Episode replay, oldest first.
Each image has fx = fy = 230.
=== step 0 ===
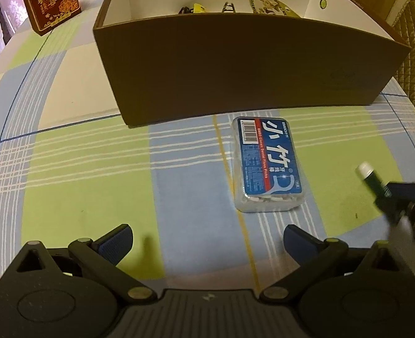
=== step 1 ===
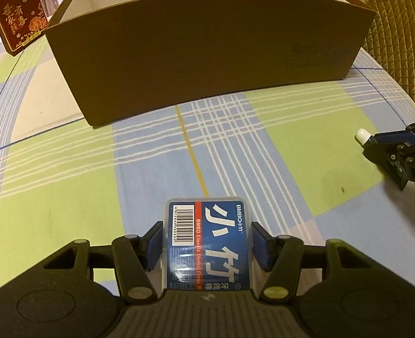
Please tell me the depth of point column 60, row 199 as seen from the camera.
177 mm.
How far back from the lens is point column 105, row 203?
177 mm.
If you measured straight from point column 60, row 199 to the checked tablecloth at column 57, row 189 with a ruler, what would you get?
11 mm.
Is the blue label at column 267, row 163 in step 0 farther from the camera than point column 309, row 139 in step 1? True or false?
False.
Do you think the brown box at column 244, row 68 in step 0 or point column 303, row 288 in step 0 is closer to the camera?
Point column 303, row 288 in step 0.
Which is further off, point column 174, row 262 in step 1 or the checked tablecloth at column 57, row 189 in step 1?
The checked tablecloth at column 57, row 189 in step 1.
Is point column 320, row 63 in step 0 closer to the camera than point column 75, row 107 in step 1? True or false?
True.
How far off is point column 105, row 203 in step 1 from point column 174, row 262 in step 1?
88 mm.
